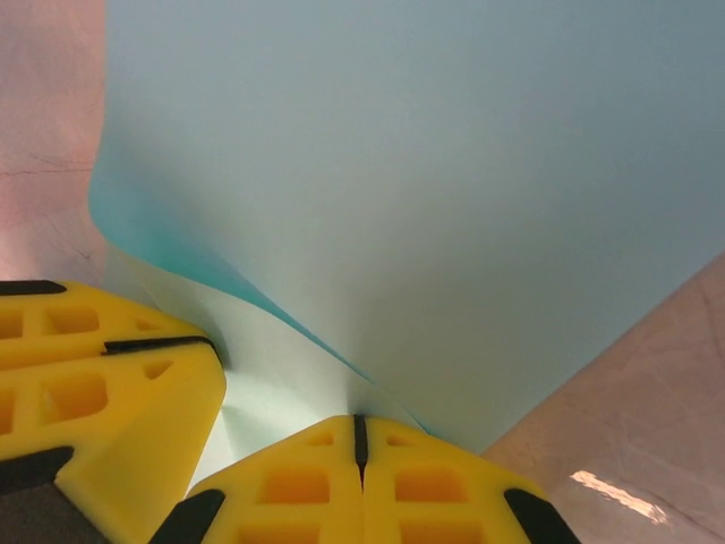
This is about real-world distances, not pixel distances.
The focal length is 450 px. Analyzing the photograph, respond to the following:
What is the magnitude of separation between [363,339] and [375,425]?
0.058ft

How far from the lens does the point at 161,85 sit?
0.076m

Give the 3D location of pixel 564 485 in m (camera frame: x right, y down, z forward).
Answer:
(0.035, 0.035, 0.073)

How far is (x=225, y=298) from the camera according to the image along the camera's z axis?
0.310ft

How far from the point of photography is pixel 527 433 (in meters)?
0.072

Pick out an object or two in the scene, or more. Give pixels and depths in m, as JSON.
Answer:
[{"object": "raised sheet", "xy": [431, 170], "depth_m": 0.060}]

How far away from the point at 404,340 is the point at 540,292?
0.025 meters

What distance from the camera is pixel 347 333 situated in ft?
0.268

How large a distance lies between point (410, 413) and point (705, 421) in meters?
0.044

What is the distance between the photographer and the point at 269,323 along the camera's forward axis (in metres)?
0.091

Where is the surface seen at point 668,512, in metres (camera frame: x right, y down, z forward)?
(0.047, 0.036, 0.066)

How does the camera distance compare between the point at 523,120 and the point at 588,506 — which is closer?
the point at 523,120

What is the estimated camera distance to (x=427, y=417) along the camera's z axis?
8.2 centimetres

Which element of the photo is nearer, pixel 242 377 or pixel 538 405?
pixel 538 405

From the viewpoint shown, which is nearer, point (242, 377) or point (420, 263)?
point (420, 263)

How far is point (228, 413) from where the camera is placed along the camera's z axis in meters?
0.117

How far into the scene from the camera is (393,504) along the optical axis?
60 mm

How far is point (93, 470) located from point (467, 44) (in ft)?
0.260
